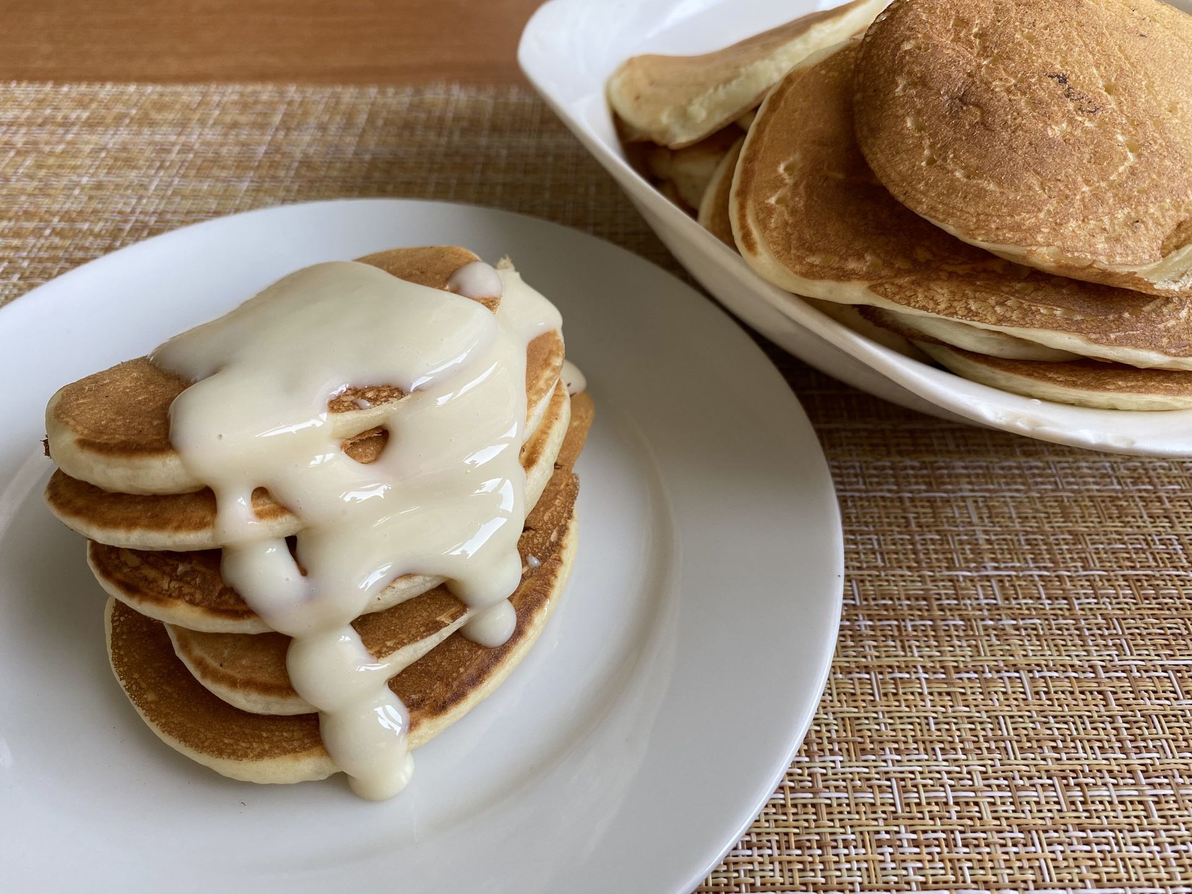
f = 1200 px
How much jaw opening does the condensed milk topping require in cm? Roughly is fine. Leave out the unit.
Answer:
7
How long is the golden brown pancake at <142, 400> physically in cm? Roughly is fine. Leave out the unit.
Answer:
10
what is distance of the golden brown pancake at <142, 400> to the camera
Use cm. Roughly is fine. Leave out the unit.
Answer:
24
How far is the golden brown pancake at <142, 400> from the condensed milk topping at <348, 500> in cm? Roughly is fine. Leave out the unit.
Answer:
5
